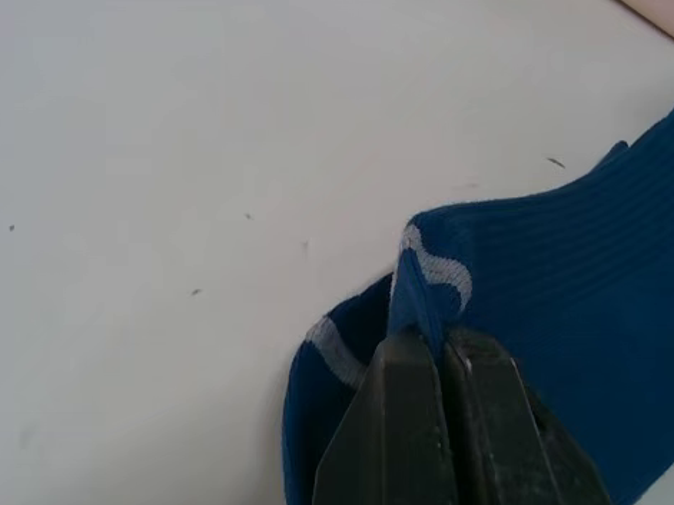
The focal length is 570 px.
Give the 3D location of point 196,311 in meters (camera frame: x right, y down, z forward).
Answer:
(-0.031, 0.013, 0.128)

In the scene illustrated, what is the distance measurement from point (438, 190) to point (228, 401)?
0.094 metres

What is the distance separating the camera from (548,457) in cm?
6.2

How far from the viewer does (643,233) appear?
15.3 centimetres

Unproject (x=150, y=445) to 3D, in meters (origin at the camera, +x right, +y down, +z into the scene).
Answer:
(-0.035, 0.036, 0.107)

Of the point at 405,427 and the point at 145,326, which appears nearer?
the point at 405,427

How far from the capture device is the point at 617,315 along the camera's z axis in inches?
5.30

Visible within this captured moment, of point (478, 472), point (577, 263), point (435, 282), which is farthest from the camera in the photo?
point (577, 263)

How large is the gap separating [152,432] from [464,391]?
6.6 cm

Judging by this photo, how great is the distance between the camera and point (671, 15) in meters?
0.337

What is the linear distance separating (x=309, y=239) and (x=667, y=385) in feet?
0.316

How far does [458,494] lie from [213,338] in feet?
0.243

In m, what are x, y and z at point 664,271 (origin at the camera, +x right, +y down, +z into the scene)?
(0.089, 0.005, 0.148)

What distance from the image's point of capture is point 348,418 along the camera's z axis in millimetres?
69

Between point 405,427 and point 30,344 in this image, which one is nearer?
point 405,427

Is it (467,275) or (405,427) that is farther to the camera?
(467,275)

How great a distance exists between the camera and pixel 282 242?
0.484ft

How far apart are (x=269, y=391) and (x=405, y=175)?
88 millimetres

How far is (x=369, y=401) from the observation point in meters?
0.069

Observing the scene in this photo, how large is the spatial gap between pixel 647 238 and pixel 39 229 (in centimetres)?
15.5

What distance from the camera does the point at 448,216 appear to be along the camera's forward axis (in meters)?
0.121

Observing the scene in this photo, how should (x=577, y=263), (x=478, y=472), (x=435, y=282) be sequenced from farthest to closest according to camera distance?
(x=577, y=263) > (x=435, y=282) > (x=478, y=472)

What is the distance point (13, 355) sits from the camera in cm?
11.3
